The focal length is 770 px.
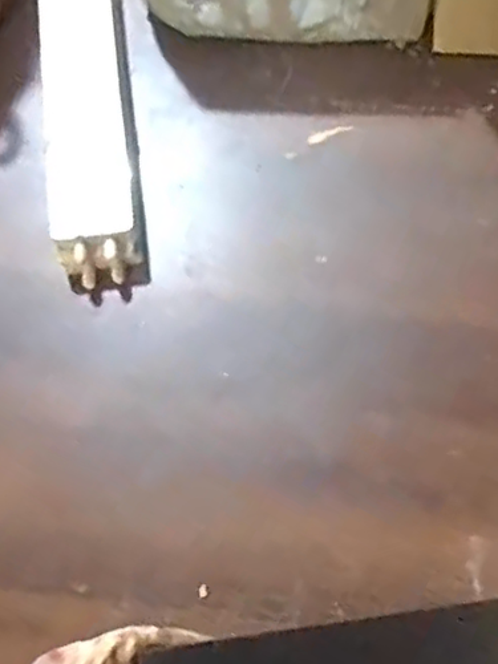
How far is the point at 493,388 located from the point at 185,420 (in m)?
0.207

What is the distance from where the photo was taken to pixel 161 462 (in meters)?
0.489

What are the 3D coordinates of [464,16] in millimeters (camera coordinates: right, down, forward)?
(162, -232, 588)

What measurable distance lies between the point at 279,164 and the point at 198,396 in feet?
0.618

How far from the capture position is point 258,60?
63.9 centimetres

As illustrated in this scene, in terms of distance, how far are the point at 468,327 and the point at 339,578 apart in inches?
7.68

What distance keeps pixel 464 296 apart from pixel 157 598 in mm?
287

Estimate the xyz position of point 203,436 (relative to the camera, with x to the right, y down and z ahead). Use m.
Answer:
(-0.028, 0.068, 0.498)

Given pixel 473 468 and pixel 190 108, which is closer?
pixel 473 468

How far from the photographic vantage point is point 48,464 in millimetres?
491

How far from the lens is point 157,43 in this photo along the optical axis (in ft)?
2.109

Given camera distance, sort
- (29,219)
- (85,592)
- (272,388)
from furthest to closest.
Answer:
(29,219) → (272,388) → (85,592)

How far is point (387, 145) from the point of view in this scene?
1.933 ft

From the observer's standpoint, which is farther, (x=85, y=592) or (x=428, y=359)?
(x=428, y=359)

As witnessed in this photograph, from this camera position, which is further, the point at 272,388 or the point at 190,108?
the point at 190,108

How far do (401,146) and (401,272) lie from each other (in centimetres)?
10.6

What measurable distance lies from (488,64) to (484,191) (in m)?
0.113

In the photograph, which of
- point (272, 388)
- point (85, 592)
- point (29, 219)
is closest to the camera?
point (85, 592)

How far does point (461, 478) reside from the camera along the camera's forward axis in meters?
0.483

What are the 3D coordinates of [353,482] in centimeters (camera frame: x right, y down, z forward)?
(6.8, 9.8, 48.8)

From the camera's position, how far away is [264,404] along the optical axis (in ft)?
1.675

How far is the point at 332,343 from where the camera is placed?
527 mm

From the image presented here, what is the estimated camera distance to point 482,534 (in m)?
0.462
